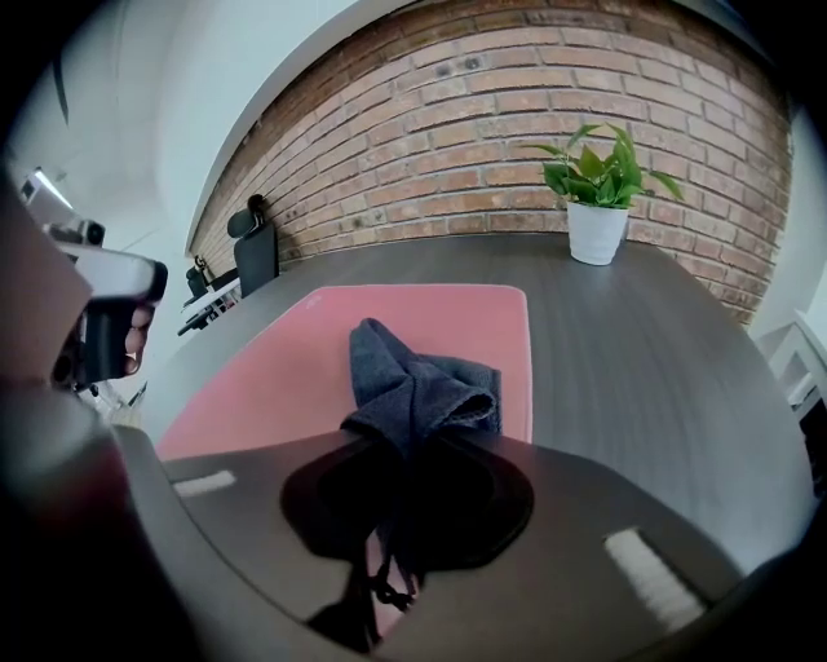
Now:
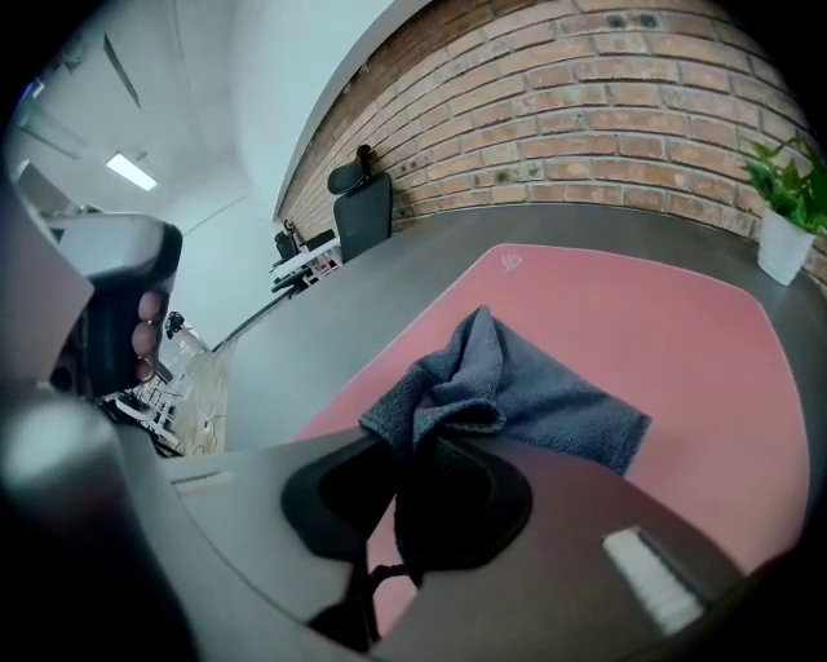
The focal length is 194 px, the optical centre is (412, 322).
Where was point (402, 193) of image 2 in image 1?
[289, 237]
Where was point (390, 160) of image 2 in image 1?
[278, 208]
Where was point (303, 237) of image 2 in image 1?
[213, 273]
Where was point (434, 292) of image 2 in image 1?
[261, 331]
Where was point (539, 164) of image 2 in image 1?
[381, 210]
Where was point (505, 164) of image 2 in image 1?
[358, 213]
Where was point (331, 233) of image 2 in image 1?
[236, 271]
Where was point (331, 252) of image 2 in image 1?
[234, 291]
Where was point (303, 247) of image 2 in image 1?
[210, 286]
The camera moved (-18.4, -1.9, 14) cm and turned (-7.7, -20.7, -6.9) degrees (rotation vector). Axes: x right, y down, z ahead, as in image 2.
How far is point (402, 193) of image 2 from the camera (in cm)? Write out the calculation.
Match in image 1: (289, 237)
Lens distortion: too large to triangulate
Estimated depth ≈ 77.2 cm
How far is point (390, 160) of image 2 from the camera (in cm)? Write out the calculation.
Match in image 1: (278, 208)
Lens distortion: too large to triangulate
Estimated depth ≈ 68.7 cm
